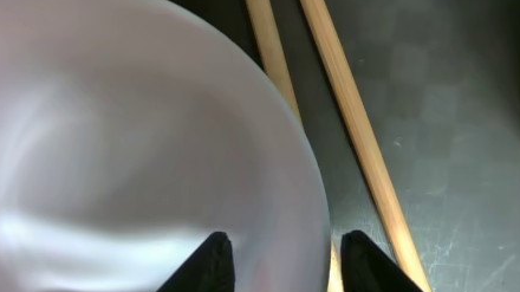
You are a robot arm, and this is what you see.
- TCP to the wooden chopsticks at pixel (348,98) along tool axis: 4.1 cm
- the wooden chopsticks at pixel (348,98) side relative to gripper (left/right): right
